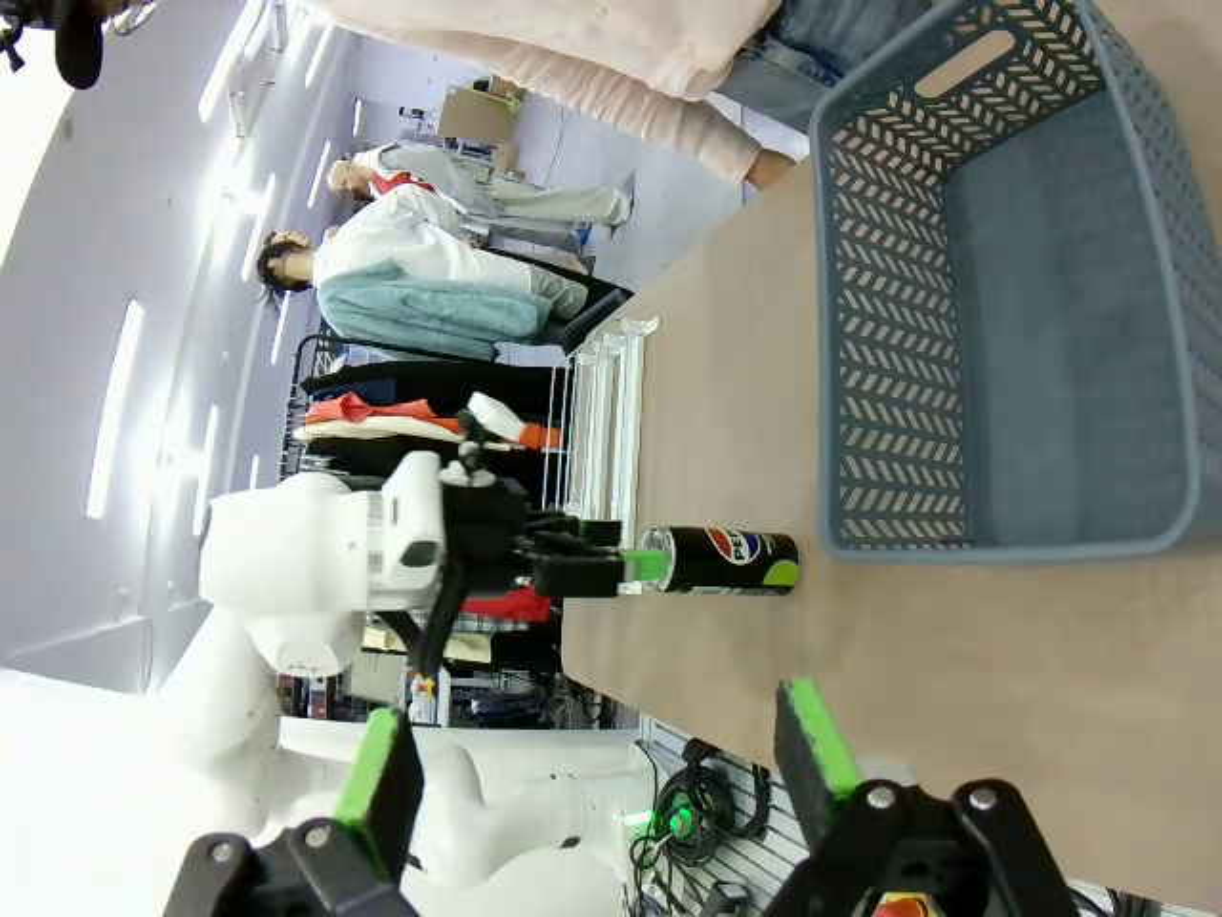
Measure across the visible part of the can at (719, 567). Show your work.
True size: about 5.2 cm
Edge pixels: (719, 592), (721, 529)
Size in pixels = sqrt((721 - 719)^2 + (592 - 529)^2) = 63 px
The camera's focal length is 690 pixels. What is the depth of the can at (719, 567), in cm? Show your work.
Distance = focal length * true size / size in pixels = 690 * 5.2 / 63 = 57.0 cm
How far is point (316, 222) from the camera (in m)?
5.290
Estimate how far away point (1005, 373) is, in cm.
40.2
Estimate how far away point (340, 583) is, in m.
0.446
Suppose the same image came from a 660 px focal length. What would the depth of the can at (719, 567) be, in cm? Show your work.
Distance = focal length * true size / size in pixels = 660 * 5.2 / 63 = 54.5 cm
